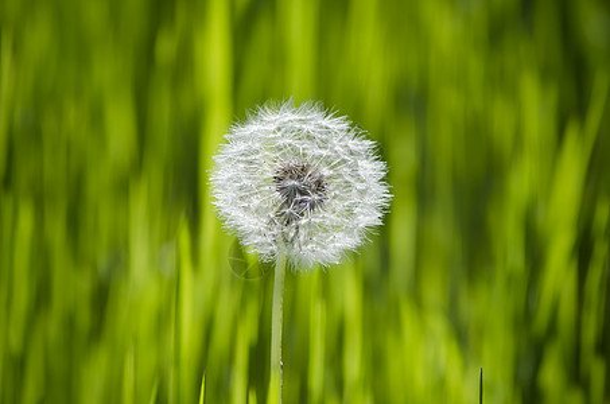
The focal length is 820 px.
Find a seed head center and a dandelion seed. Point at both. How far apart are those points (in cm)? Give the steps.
Seed head center: at (298, 190), depth ≈ 20.1 cm
Dandelion seed: at (299, 185), depth ≈ 20.1 cm
Difference across the image ≈ 0.1 cm
Depth difference = 20.1 − 20.1 = 0.0 cm
Total distance = √(difference across the image² + depth difference²) = √(0.1² + 0.0²) = 0.1 cm
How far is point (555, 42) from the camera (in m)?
0.251
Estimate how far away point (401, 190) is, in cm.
23.7
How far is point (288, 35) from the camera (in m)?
0.247
